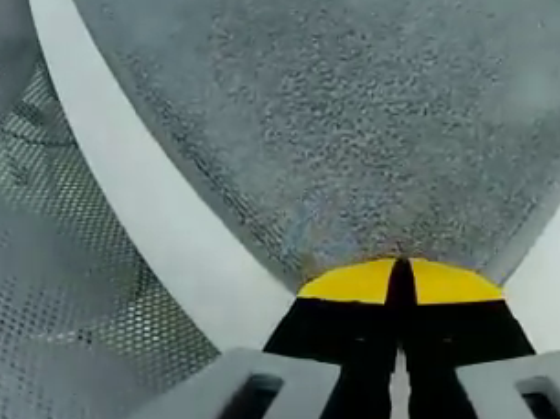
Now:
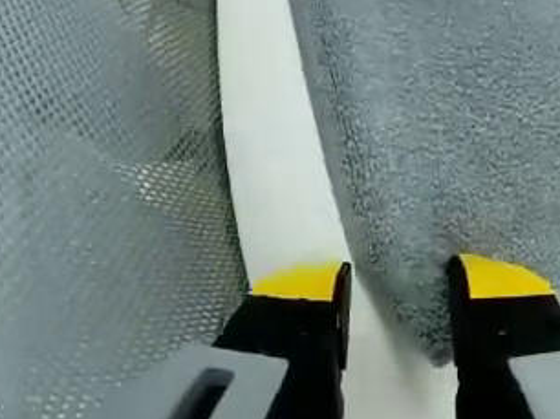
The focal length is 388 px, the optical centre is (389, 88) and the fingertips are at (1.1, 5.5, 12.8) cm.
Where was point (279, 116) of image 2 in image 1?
[179, 226]
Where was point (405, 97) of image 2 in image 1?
[273, 150]
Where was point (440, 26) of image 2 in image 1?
[272, 63]
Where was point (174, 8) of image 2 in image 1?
[66, 154]
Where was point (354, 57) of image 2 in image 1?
[209, 138]
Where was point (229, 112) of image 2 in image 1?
[139, 236]
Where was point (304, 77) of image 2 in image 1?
[183, 176]
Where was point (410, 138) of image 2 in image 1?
[297, 184]
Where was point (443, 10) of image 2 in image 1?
[268, 44]
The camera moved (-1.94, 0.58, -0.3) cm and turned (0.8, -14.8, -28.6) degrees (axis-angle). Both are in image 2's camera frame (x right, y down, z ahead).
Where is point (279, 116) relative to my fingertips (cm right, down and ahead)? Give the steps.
Same point in image 1: (179, 226)
Lens distortion: too large to triangulate
Depth ≈ 14.7 cm
Right of the camera = (x − centre x) × depth / focal length = (279 − 389) × 14.7 / 388 = -4.2 cm
Down from the camera = (y − centre y) × depth / focal length = (116 − 88) × 14.7 / 388 = 1.1 cm
Offset = (right, down, depth) − fingertips = (-4.2, 1.1, 14.7) − (1.1, 5.5, 12.8) = (-5.3, -4.4, 1.9) cm
Would closing now pinch that exact spot? no
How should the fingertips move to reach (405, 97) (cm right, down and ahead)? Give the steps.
Same point in image 1: (273, 150)
Lens distortion: too large to triangulate
Depth ≈ 14.8 cm
Right of the camera = (x − centre x) × depth / focal length = (405 − 389) × 14.8 / 388 = 0.6 cm
Down from the camera = (y − centre y) × depth / focal length = (97 − 88) × 14.8 / 388 = 0.3 cm
Offset = (right, down, depth) − fingertips = (0.6, 0.3, 14.8) − (1.1, 5.5, 12.8) = (-0.5, -5.2, 2.0) cm
Would closing now pinch that exact spot? no
